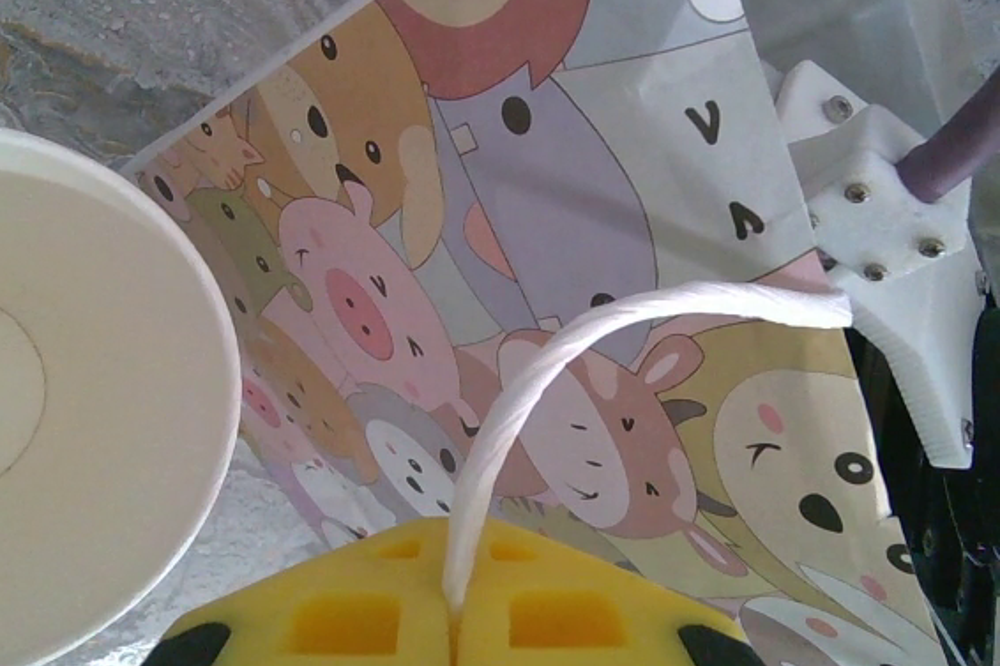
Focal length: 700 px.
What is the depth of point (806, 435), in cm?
11.0
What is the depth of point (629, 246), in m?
0.102
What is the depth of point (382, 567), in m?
0.074
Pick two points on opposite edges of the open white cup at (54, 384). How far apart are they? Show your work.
Real size ≈ 8.5 cm
Endpoints: (54, 145), (54, 656)
Size in the image = 656 − 145 = 511 px
